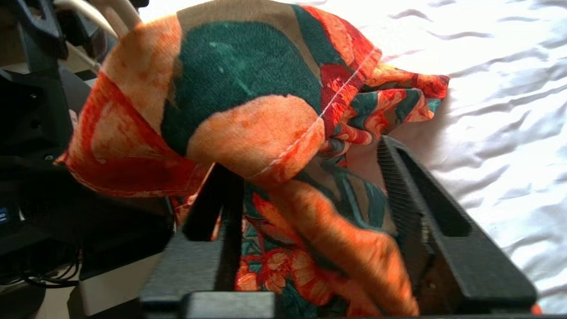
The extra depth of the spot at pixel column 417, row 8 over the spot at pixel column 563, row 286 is 9.0 centimeters.
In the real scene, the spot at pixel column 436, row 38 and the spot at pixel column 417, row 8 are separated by 5.9 centimeters, point to point.
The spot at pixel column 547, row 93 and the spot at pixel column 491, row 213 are 19.8 centimeters apart.
